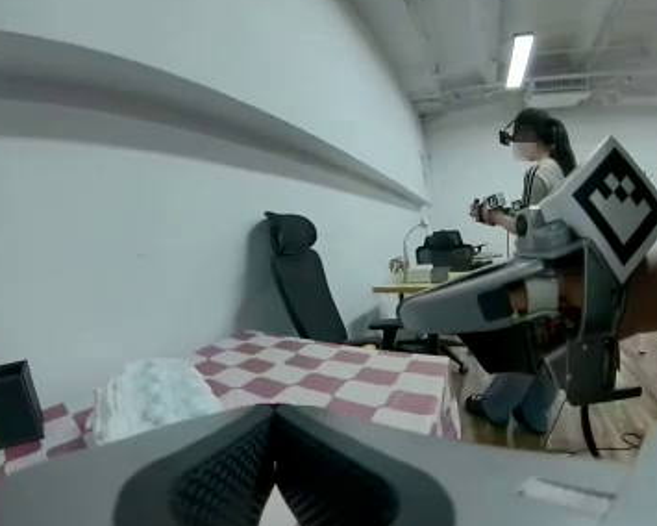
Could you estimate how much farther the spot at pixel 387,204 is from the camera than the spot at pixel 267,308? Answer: 166.7 cm
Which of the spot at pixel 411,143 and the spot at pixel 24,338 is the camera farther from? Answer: The spot at pixel 411,143
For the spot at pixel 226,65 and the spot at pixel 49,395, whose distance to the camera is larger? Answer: The spot at pixel 226,65
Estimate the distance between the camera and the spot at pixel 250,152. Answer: 101.2 cm
